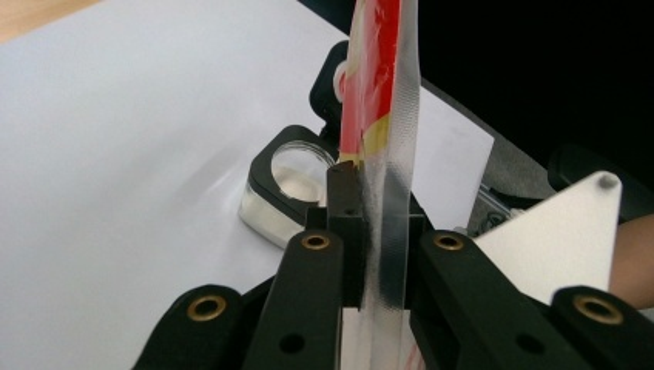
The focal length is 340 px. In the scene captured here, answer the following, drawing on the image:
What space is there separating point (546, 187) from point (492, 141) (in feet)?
4.337

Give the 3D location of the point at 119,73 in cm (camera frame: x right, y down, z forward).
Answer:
(-21.7, -11.7, 34.7)

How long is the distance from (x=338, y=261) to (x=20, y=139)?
1.135 feet

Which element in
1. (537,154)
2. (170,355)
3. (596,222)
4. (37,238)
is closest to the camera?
(170,355)

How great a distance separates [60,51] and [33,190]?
15.8 centimetres

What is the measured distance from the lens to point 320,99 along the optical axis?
27.5 cm

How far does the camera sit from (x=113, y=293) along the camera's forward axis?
256mm

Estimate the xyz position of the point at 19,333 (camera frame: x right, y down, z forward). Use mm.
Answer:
(-209, 101, 227)

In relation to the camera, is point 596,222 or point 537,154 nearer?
point 596,222

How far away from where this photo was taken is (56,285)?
0.807 ft

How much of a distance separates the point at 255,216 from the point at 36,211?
17.1cm

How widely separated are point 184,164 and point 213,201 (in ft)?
0.157

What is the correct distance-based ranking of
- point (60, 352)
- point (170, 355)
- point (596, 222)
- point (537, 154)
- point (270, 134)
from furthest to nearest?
point (537, 154) > point (270, 134) > point (60, 352) > point (596, 222) > point (170, 355)

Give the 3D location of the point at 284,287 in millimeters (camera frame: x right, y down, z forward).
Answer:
(-8, 19, 62)

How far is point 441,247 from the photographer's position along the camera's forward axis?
7.4 centimetres

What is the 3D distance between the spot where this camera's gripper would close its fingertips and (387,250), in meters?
0.036

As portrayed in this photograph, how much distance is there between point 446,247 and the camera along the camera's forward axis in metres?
0.074

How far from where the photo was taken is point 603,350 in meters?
0.051

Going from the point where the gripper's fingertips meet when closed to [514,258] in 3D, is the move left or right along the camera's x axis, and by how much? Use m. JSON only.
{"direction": "right", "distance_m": 0.049}

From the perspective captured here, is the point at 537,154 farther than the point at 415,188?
Yes

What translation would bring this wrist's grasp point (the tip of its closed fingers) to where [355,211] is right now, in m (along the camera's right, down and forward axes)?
(-0.003, 0.005, -0.026)

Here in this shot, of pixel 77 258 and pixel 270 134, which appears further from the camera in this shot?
pixel 270 134

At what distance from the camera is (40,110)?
302 millimetres

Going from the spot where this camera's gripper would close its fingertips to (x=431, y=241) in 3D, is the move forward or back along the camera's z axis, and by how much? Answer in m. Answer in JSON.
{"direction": "back", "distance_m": 0.035}

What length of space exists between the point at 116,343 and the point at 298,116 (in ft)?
0.919

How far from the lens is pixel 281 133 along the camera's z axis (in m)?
0.279

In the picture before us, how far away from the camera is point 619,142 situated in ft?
3.379
